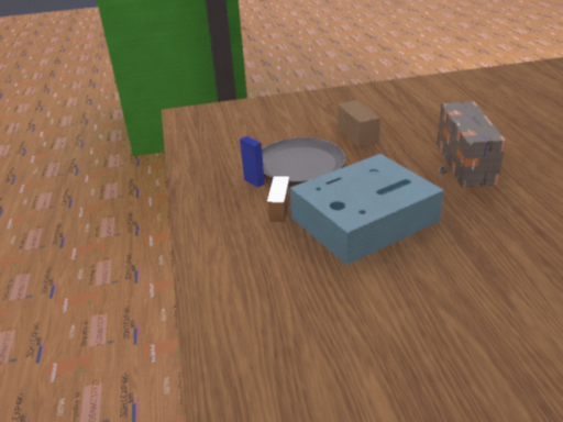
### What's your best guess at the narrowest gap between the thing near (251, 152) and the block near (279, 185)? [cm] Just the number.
4.1

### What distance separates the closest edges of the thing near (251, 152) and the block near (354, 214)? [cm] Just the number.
10.6

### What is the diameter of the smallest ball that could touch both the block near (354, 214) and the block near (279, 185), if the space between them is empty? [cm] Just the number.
0.9

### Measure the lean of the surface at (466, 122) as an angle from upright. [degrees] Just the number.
90

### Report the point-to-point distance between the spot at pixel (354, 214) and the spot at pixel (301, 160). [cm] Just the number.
26.5

